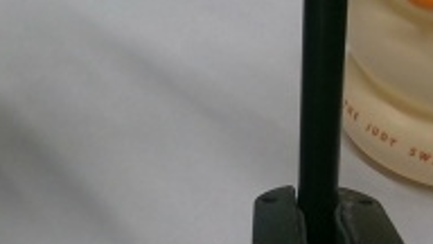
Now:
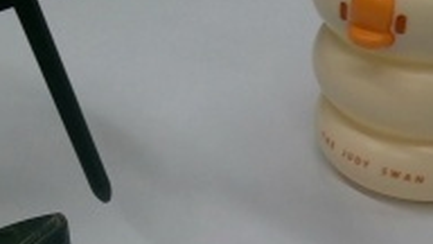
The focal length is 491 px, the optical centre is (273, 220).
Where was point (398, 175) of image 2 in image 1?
[427, 157]
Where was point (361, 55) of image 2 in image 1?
[409, 17]
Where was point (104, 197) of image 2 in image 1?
moved
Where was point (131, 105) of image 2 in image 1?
[125, 44]
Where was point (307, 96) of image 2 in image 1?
hidden
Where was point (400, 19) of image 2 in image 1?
out of view
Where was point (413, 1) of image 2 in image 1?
out of view
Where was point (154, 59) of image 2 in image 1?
out of view
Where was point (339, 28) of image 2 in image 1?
out of view
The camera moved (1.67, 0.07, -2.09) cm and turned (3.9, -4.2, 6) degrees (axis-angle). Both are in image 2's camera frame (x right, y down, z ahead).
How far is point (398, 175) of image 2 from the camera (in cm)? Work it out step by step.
In image 1: (427, 157)
Lens distortion: small
With the camera's turn undone = (427, 157) rotated by (-3.9, 4.2, -6) degrees = (460, 172)
Disparity in x = 460 − 398 = 62 px
Pixels from centre = 460 − 273 = 187 px
Depth = (focal length × move right − pixels from centre × move ahead) / disparity = (491 × 1.67 − 187 × (-2.09)) / 62 = (819.97 − (-390.83)) / 62 = 1210.8 / 62 = 19.5 cm
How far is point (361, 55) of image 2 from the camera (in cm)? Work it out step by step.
In image 1: (409, 17)
Lens distortion: small
With the camera's turn undone = (409, 17) rotated by (-3.9, 4.2, -6) degrees = (424, 36)
Disparity in x = 424 − 361 = 63 px
Pixels from centre = 424 − 273 = 151 px
Depth = (focal length × move right − pixels from centre × move ahead) / disparity = (491 × 1.67 − 151 × (-2.09)) / 63 = (819.97 − (-315.59)) / 63 = 1135.56 / 63 = 18.0 cm
